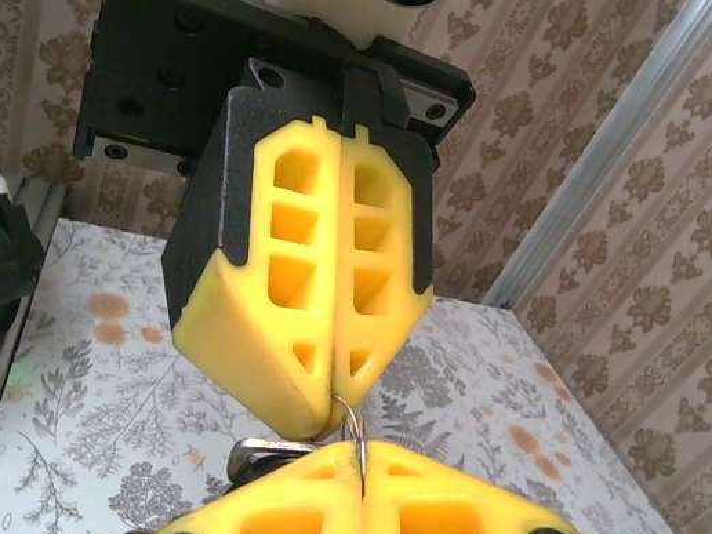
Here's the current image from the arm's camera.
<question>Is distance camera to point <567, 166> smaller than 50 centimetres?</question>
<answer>Nope</answer>
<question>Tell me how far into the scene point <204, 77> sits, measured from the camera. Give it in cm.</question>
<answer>The camera is 12.6 centimetres from point <204, 77>.</answer>
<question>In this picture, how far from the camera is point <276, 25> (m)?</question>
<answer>Point <276, 25> sits about 0.121 metres away.</answer>
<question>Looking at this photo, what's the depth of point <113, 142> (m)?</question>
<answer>Approximately 0.141 metres.</answer>
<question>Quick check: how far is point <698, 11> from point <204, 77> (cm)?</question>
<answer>It comes to 84.9 centimetres.</answer>
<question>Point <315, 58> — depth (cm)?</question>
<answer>I'd estimate 12.6 centimetres.</answer>
